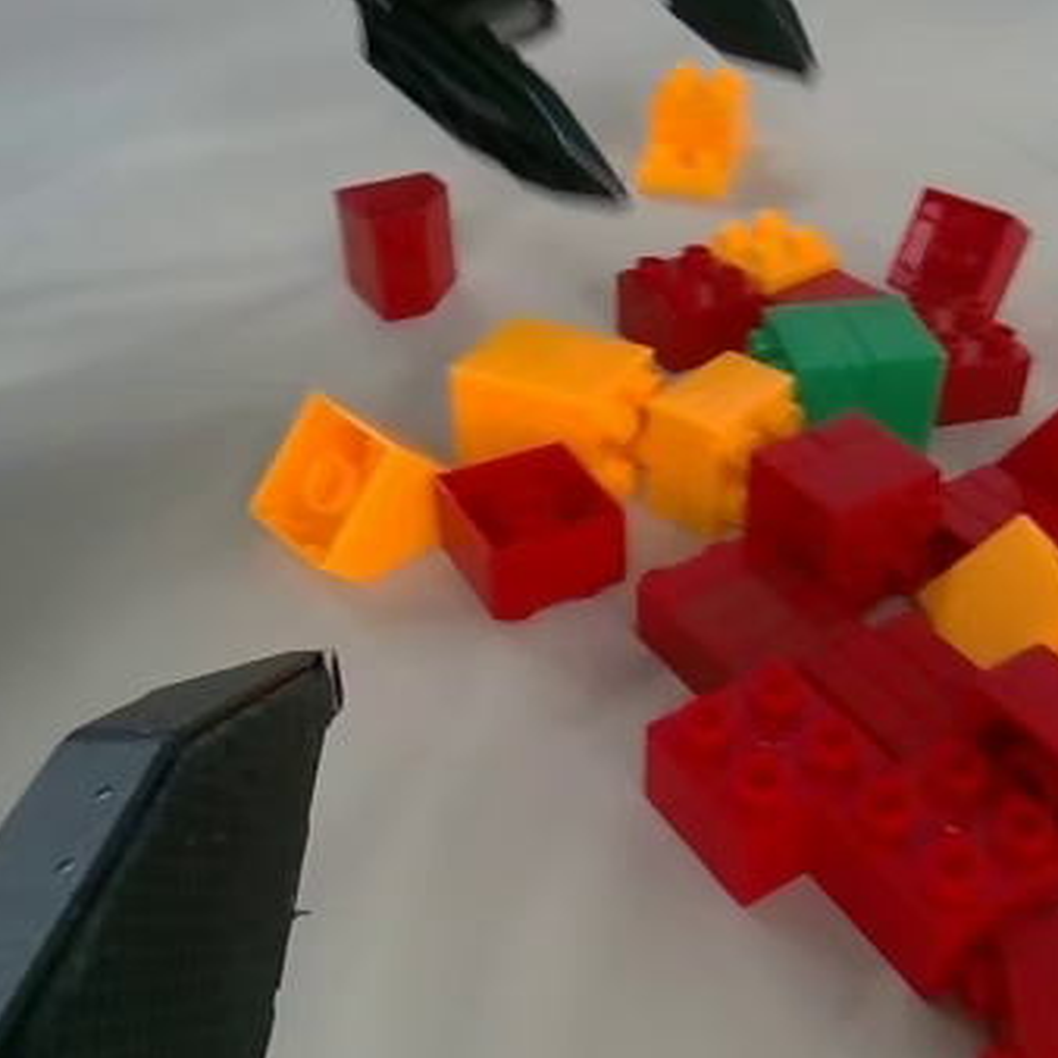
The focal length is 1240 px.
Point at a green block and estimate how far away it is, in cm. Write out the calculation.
Pixel: (868, 355)
Endpoints: (753, 339), (943, 380)
Size in the image = sqrt((943 - 753)**2 + (380 - 339)**2) = 194 px
True size ~ 4.8 cm
Distance from the camera = focal length * true size / size in the image = 1240 * 4.8 / 194 = 30.7 cm
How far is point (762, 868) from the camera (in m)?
0.209
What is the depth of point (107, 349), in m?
0.345
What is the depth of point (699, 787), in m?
0.210
